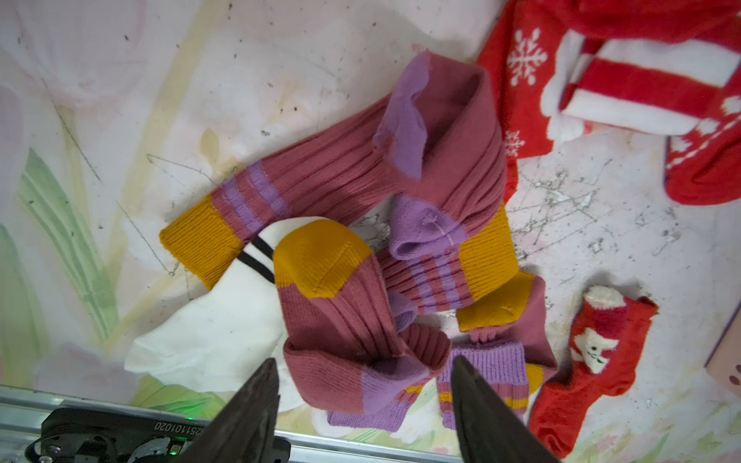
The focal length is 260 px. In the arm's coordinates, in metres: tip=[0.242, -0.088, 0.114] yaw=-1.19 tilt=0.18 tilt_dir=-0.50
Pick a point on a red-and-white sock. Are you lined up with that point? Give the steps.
Red-and-white sock: pixel (611, 325)
Where the gripper would land: (353, 297)
Error right in the image: about 0.217 m
Error up in the image: about -0.071 m
Image right, in the arm's axes = (cos(yaw), sin(yaw)) = (cos(-1.19), sin(-1.19)) = (0.372, -0.928)
Image up, in the arm's axes = (-sin(yaw), cos(yaw)) = (0.928, 0.372)
Move = error right * image right + error up * image up = 0.217 * (0.372, -0.928) + (-0.071) * (0.928, 0.372) = (0.015, -0.228) m
New position = tip + move = (0.242, -0.088) + (0.015, -0.228) = (0.257, -0.316) m
Distance to move = sqrt(0.015^2 + (-0.228)^2) = 0.228 m
Lined up (within 0.02 m)? 0.228 >= 0.02, so no
